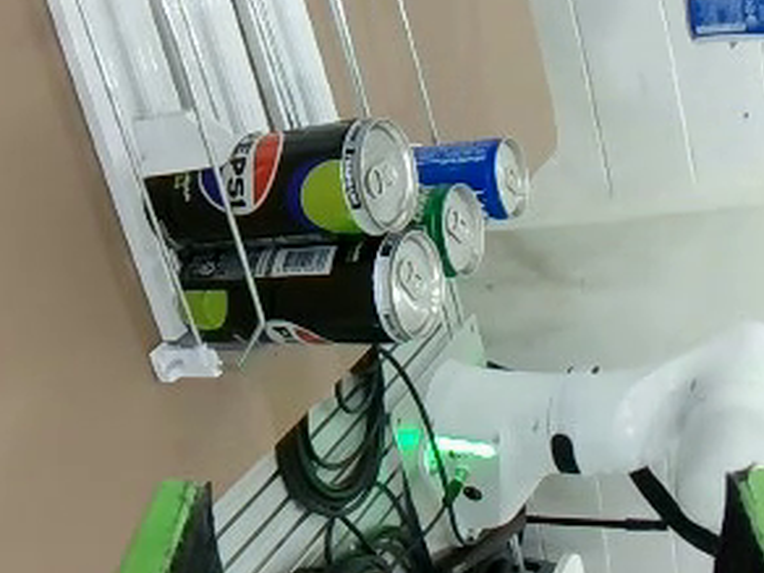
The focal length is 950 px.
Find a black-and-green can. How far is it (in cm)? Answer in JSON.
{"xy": [338, 176], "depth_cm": 41.9}
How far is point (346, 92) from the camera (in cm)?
69.1
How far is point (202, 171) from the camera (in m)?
0.464
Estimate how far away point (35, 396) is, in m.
0.435
